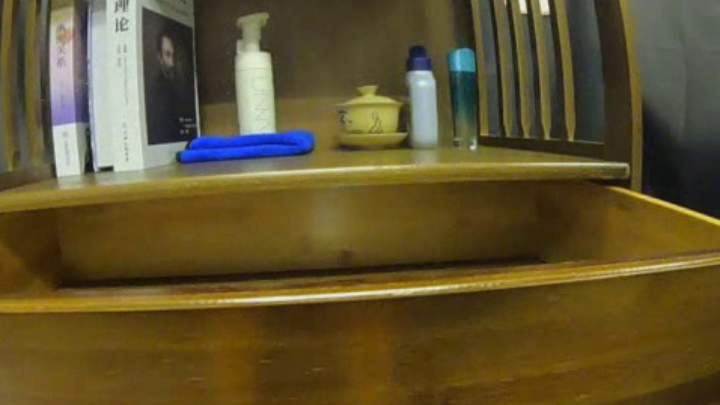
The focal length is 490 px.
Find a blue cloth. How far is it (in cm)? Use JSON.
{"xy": [261, 145], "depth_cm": 50.0}
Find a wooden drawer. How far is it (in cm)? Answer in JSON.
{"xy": [535, 341], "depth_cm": 14.8}
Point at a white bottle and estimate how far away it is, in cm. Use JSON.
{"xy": [253, 62], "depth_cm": 51.9}
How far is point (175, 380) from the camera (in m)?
0.147
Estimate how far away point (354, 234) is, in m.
0.453
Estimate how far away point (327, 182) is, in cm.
30.9
